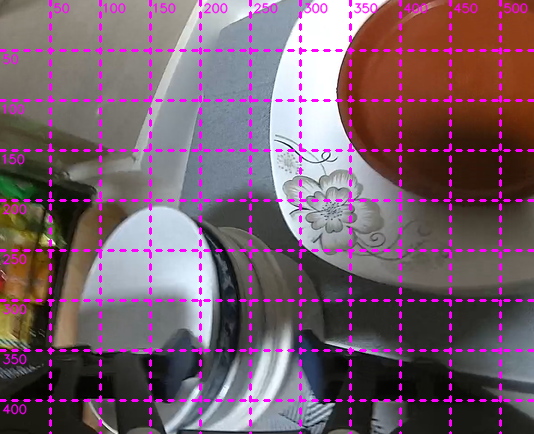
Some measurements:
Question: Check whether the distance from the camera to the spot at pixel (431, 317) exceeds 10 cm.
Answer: yes

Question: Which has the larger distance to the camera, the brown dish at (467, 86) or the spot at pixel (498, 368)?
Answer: the brown dish at (467, 86)

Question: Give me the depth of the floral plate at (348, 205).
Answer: 18.3 cm

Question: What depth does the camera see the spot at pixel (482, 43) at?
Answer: 15.3 cm

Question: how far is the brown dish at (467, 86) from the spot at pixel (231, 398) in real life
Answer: 19.8 cm

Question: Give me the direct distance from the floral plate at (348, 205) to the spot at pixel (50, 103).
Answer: 26.7 cm

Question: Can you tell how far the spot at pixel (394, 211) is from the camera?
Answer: 16.9 cm

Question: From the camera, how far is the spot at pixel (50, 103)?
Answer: 25.4 cm

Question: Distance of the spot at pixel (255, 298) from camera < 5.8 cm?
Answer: no

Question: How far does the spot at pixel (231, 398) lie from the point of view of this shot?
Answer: 12.4 cm

